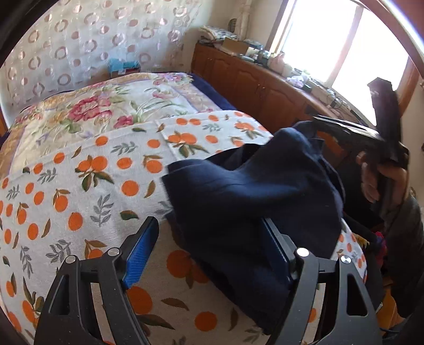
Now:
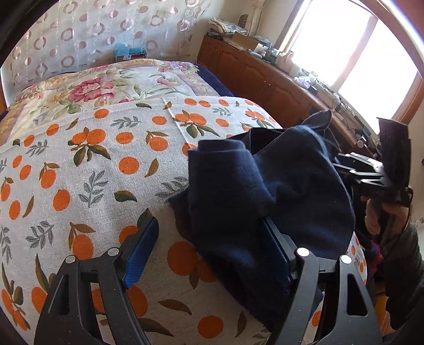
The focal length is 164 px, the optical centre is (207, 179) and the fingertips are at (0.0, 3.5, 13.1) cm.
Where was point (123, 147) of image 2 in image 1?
[124, 172]
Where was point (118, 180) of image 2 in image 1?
[122, 202]
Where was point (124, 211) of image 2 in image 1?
[129, 227]
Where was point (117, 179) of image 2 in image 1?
[121, 201]
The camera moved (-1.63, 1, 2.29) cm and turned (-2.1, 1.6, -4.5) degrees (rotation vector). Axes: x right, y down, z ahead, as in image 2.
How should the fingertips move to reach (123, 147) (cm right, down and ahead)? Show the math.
In image 1: (124, 172)
Lens distortion: too large to triangulate
Depth: about 15.0 cm
Right of the camera: about -8.6 cm
Down from the camera: about -3.2 cm
Offset = (right, down, depth) - fingertips = (-8.6, -3.2, 15.0) - (0.0, 3.5, 13.1) = (-8.6, -6.7, 1.9) cm
Between the fingers? no
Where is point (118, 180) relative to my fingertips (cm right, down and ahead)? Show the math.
In image 1: (122, 202)
Lens distortion: too large to triangulate
Depth: about 12.9 cm
Right of the camera: about -7.8 cm
Down from the camera: about 0.1 cm
Offset = (right, down, depth) - fingertips = (-7.8, 0.1, 12.9) - (0.0, 3.5, 13.1) = (-7.8, -3.4, -0.2) cm
Between the fingers? no
